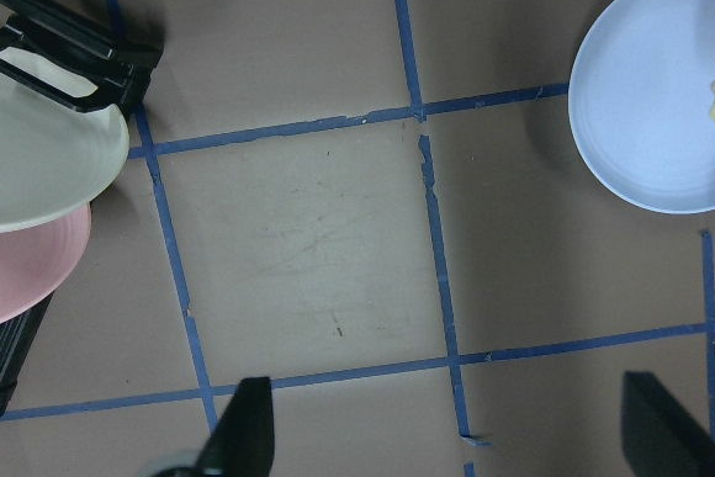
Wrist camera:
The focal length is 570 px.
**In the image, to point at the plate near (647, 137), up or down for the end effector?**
up

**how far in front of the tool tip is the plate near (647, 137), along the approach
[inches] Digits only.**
13.2

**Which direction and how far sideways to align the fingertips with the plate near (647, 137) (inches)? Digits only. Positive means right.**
7.9

